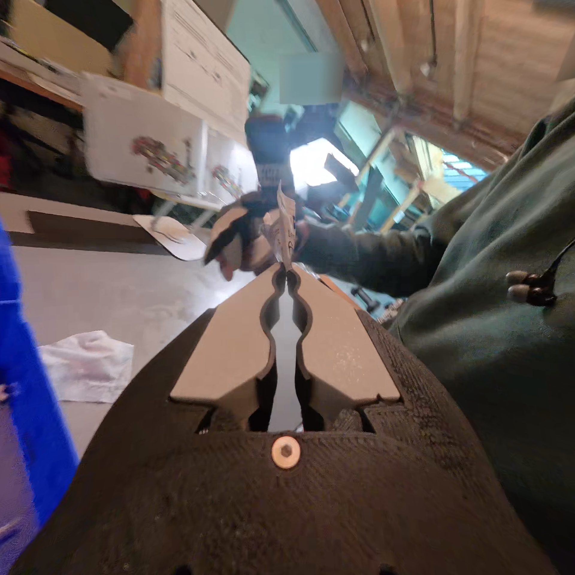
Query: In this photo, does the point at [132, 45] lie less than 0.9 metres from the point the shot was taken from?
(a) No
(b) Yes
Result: (a)
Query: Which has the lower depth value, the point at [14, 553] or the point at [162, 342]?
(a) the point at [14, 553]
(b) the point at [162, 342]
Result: (a)
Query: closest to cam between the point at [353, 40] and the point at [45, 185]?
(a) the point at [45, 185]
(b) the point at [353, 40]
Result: (a)
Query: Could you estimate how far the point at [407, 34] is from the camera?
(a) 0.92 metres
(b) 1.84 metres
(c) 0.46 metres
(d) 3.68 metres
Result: (d)
